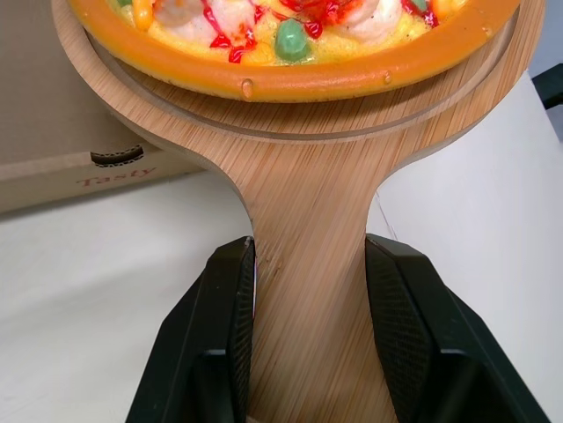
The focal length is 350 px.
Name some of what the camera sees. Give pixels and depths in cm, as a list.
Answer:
- wooden peel [307, 225]: 9.9 cm

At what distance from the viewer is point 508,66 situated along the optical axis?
12.2 centimetres

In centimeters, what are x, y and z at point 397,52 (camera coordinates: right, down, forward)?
(3.2, -4.5, 9.6)

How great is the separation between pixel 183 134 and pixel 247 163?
0.078ft

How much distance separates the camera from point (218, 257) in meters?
0.078

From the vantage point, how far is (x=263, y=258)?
9.4 centimetres

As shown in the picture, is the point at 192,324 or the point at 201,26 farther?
the point at 201,26

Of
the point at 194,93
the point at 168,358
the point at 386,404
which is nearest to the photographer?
the point at 168,358

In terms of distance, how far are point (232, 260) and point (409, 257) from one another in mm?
39

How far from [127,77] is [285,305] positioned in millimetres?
93

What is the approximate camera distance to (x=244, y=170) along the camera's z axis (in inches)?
4.20

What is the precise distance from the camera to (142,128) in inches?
4.44

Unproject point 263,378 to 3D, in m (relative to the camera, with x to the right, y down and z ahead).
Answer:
(-0.004, 0.040, 0.084)

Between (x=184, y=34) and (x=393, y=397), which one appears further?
(x=184, y=34)

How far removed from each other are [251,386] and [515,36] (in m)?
0.149

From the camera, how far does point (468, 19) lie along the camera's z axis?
0.103 metres

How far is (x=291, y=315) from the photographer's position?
89mm

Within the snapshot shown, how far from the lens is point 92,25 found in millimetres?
106
